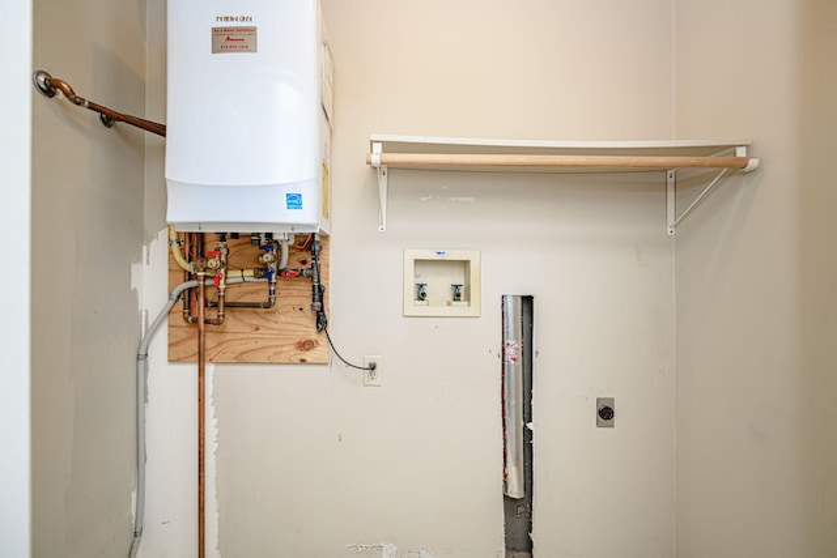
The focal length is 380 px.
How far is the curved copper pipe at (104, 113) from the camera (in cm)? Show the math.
Edge pixels: (32, 77), (165, 137)
Physical size ≈ 37.3 cm
Size in pixels = √((165 − 32)² + (137 − 77)²) = 146 px
Distance = focal length × physical size ÷ size in pixels = 380 × 37.3 ÷ 146 = 97.1 cm
